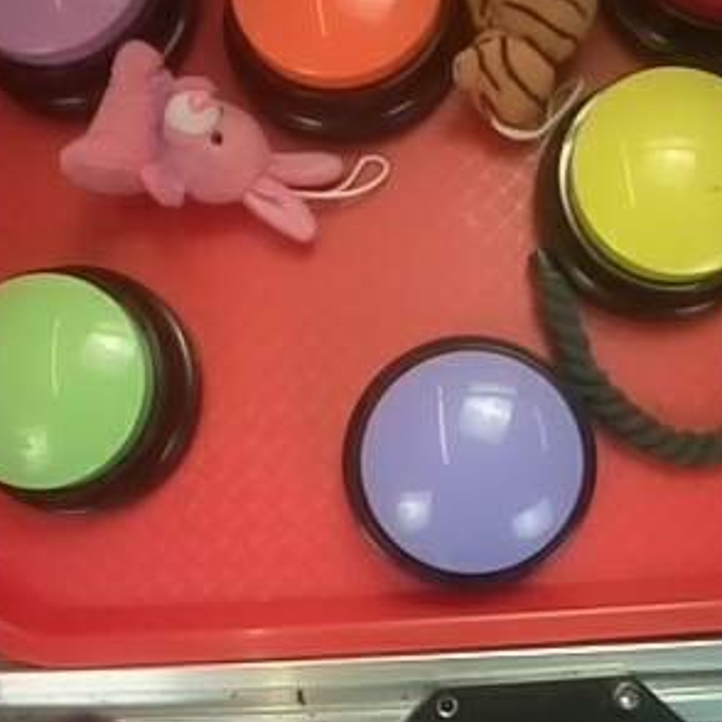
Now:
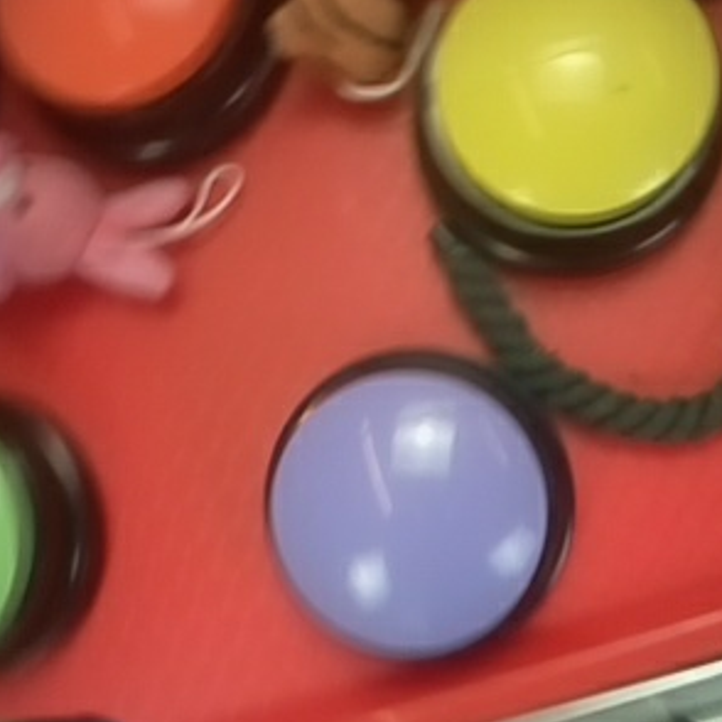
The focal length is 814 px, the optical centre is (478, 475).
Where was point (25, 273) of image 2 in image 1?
[194, 194]
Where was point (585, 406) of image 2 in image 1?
[619, 419]
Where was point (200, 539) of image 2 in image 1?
[277, 447]
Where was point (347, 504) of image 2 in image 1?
[425, 445]
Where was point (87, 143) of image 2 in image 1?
[271, 104]
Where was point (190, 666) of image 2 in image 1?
[241, 550]
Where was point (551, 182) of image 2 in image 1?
[639, 243]
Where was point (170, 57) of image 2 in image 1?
[368, 60]
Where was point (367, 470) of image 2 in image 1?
[447, 422]
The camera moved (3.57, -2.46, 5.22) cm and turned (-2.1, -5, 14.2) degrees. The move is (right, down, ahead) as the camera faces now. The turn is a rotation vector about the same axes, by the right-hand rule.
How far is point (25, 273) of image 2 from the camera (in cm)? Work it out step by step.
Same point in image 1: (194, 194)
Lens distortion: too large to triangulate
Depth by eye ≈ 22.6 cm
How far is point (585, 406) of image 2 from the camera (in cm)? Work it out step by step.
Same point in image 1: (619, 419)
Lens distortion: small
Corrected for the turn = (619, 419) rotated by (2.1, 5, -14.2) degrees = (671, 345)
Parallax in x = 671 - 585 = 86 px
Pixels from centre = 671 - 478 = 193 px
Depth = (focal length × move right - pixels from centre × move ahead) / parallax = (814 × 3.57 - 193 × 5.22) / 86 = (2905.98 - 1007.46) / 86 = 1898.52 / 86 = 22.1 cm
